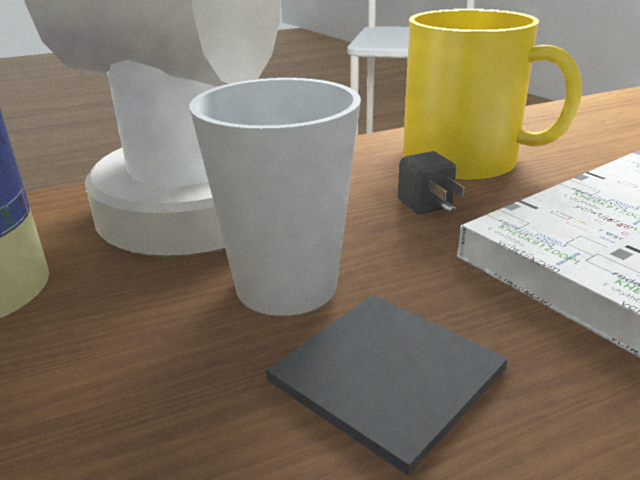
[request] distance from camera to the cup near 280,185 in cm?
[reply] 24.4
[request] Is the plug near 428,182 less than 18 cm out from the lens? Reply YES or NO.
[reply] NO
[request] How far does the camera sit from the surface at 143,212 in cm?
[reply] 32.1
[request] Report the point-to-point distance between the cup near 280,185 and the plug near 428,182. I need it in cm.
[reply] 14.8
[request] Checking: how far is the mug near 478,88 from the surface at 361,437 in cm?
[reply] 26.2
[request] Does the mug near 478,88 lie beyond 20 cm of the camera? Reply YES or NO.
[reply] YES
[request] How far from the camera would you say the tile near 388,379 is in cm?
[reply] 24.0
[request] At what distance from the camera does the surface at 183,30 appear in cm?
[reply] 27.6
